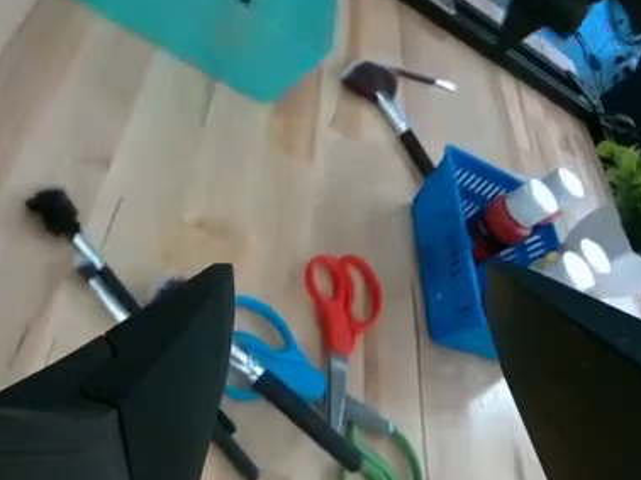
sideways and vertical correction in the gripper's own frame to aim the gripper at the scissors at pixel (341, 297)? Right 0.1cm, down 12.3cm.
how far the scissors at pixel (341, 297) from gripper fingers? ~24.1cm.
